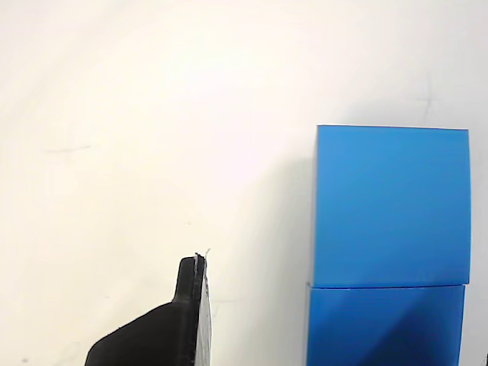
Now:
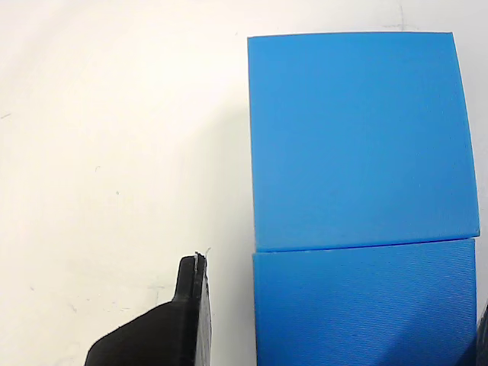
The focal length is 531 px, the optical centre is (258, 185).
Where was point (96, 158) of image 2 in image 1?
[174, 193]
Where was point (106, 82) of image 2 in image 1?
[183, 128]
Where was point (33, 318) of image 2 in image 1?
[110, 319]
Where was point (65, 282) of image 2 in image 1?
[142, 291]
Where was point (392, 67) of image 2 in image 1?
[419, 156]
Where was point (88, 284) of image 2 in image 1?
[162, 293]
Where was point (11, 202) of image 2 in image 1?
[95, 222]
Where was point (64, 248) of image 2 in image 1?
[143, 263]
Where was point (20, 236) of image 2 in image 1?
[102, 251]
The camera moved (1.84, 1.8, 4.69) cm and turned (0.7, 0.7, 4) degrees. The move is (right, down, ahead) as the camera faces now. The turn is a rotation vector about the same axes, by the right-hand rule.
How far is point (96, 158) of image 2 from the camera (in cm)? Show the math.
Match in image 1: (174, 193)
Lens distortion: too large to triangulate
Depth ≈ 17.6 cm
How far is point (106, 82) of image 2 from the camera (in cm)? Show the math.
Match in image 1: (183, 128)
Lens distortion: too large to triangulate
Depth ≈ 18.1 cm
